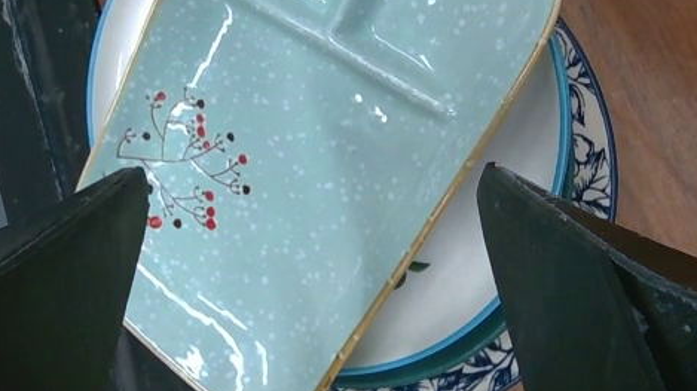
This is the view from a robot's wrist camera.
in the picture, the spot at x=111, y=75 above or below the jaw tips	above
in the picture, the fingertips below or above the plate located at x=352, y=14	below
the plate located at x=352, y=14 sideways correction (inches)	0.6 right
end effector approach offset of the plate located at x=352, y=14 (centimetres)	8.3
